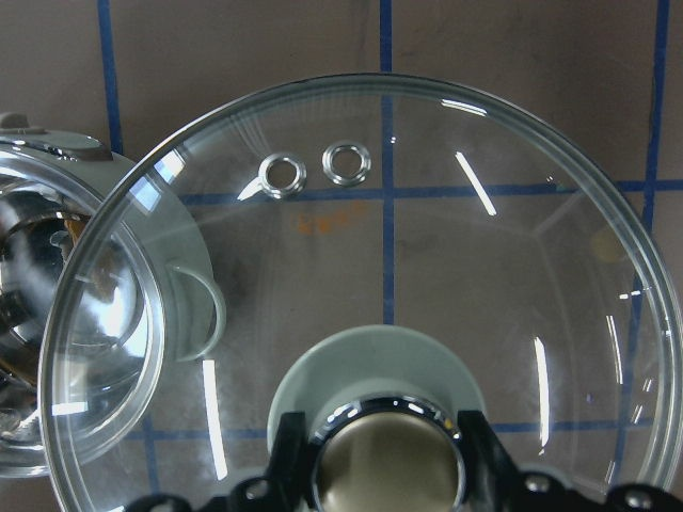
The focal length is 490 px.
So how far away from us is the surface at (276, 200) in this picture?
A) 8.9 inches B) 19.0 inches
A)
Any idea how far the surface at (276, 200) is from the surface at (212, 69)?
A) 17.5 inches B) 30.2 inches C) 10.2 inches D) 5.9 inches
C)
How far from the camera would you say the surface at (148, 186) is?
A) 7.4 inches B) 3.8 inches C) 1.9 inches D) 1.0 inches
A)
